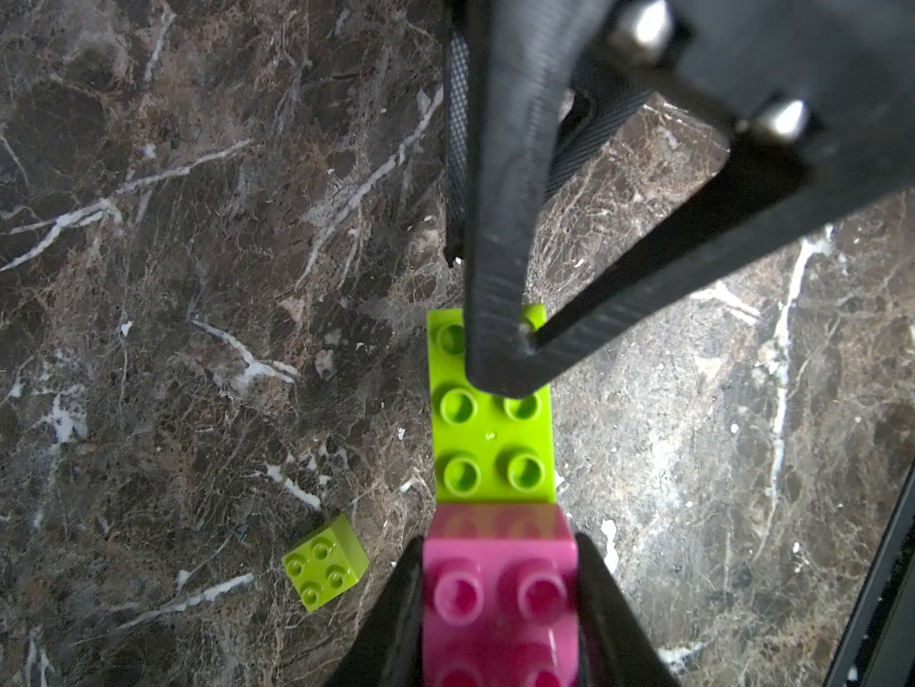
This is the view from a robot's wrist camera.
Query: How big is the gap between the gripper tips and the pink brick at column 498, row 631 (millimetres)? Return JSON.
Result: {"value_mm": 29}
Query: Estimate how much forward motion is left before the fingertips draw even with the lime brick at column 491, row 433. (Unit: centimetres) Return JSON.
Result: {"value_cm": 1.4}
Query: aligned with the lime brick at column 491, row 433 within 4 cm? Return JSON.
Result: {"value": true}
